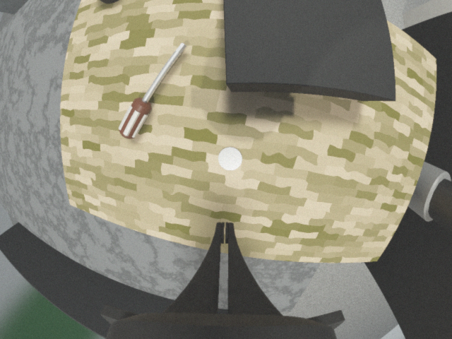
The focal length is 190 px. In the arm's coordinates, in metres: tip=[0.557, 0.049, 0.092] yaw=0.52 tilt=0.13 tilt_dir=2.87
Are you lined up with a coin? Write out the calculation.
Coin: at (229, 158)
Where the gripper would land: (233, 178)
Gap right in the image ≈ -0.003 m
Gap up in the image ≈ 0.023 m
Image right, in the arm's axes = (cos(yaw), sin(yaw)) = (cos(0.52), sin(0.52)) = (0.868, 0.497)
Image up, in the arm's axes = (-sin(yaw), cos(yaw)) = (-0.497, 0.868)
Move = gap right · image right + gap up · image up = -0.003 · (0.868, 0.497) + 0.023 · (-0.497, 0.868) = (-0.014, 0.018) m
Goal = tip + move = (0.557, 0.049) + (-0.014, 0.018) = (0.543, 0.067) m
Length of the move = √((-0.014)² + 0.018²) = 0.023 m
Lined up (within 0.02 m)? 0.023 ≥ 0.02, so no
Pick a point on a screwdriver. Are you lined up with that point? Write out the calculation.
Screwdriver: at (143, 104)
Where the gripper would land: (233, 178)
Gap right in the image ≈ -0.089 m
Gap up in the image ≈ 0.078 m
Image right, in the arm's axes = (cos(yaw), sin(yaw)) = (cos(0.52), sin(0.52)) = (0.868, 0.497)
Image up, in the arm's axes = (-sin(yaw), cos(yaw)) = (-0.497, 0.868)
Move = gap right · image right + gap up · image up = -0.089 · (0.868, 0.497) + 0.078 · (-0.497, 0.868) = (-0.116, 0.023) m
Goal = tip + move = (0.557, 0.049) + (-0.116, 0.023) = (0.441, 0.072) m
Length of the move = √((-0.116)² + 0.023²) = 0.118 m
Lined up (within 0.02 m)? 0.118 ≥ 0.02, so no
